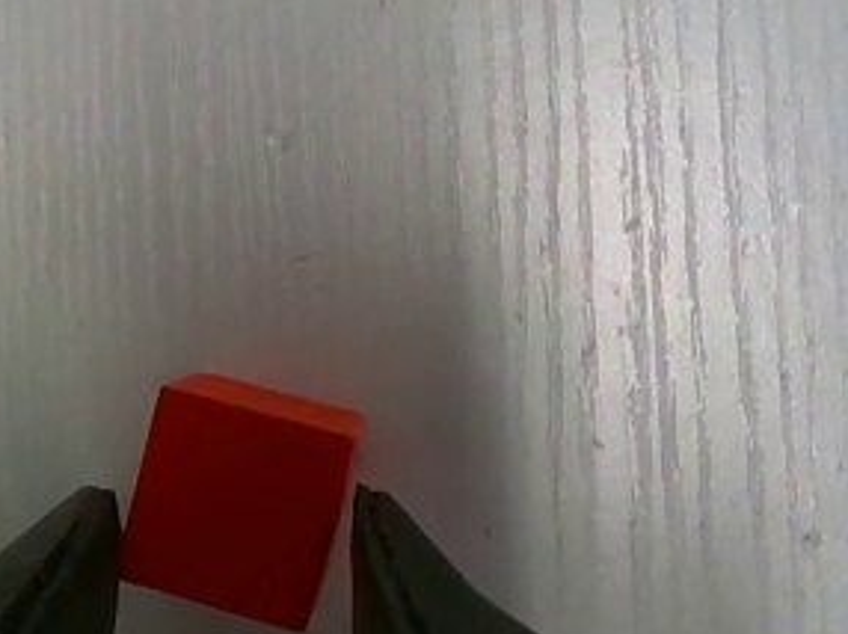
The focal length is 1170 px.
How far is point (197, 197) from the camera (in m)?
0.163
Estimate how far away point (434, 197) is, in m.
0.158
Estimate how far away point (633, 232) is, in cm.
15.5
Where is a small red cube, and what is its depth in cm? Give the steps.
Location: (244, 499)
Edge pixels: (140, 471), (340, 526)
Size in pixels = √((340 − 140)² + (526 − 471)²) = 207 px
Actual size ≈ 2.5 cm
Distance = focal length × actual size ÷ size in pixels = 1170 × 2.5 ÷ 207 = 14.1 cm
